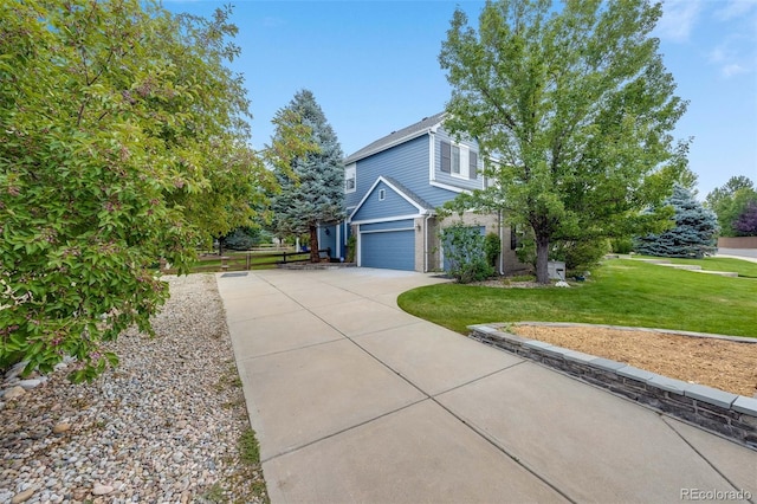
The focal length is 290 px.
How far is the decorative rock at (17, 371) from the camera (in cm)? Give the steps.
Edge pixels: (7, 379), (25, 361)
Real size: about 30.4 cm
Size in pixels = sqrt((25 - 7)^2 + (379 - 361)^2) = 25 px
Distance = focal length * real size / size in pixels = 290 * 30.4 / 25 = 352.6 cm
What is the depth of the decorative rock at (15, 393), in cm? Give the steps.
Edge pixels: (1, 396), (25, 390)
Real size: about 25.1 cm
Size in pixels = sqrt((25 - 1)^2 + (396 - 390)^2) = 25 px
Distance = focal length * real size / size in pixels = 290 * 25.1 / 25 = 291.2 cm
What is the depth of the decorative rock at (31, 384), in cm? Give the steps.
Edge pixels: (18, 384), (45, 380)
Real size: about 29.5 cm
Size in pixels = sqrt((45 - 18)^2 + (384 - 380)^2) = 27 px
Distance = focal length * real size / size in pixels = 290 * 29.5 / 27 = 316.9 cm
